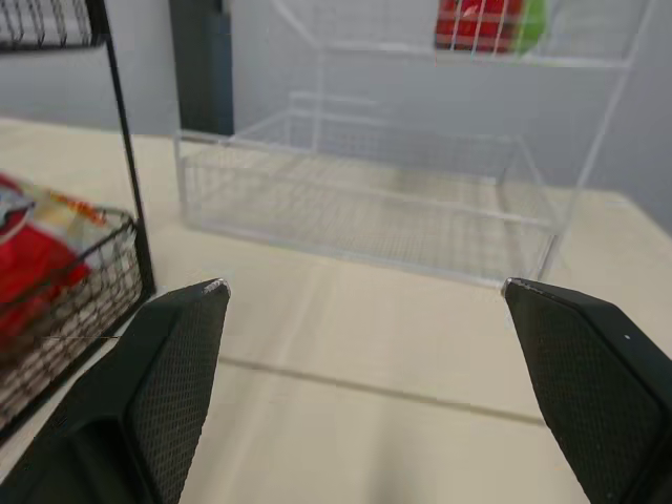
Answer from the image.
Operator: Estimate the distance between the camera and the spot at pixel (x=274, y=401). In cm, please. Use a full sentence.
Robot: The camera's distance to the spot at pixel (x=274, y=401) comes out to 21.6cm.
Operator: Estimate the distance between the camera and the spot at pixel (x=281, y=408). In cm, please. Use a full sentence.
Robot: Looking through the camera, the spot at pixel (x=281, y=408) is about 21.2cm away.
Operator: What is the direct line distance between the spot at pixel (x=163, y=416) and the spot at pixel (x=352, y=460) in cm? Use a full sentence.
Robot: The direct distance between the spot at pixel (x=163, y=416) and the spot at pixel (x=352, y=460) works out to 14.7cm.
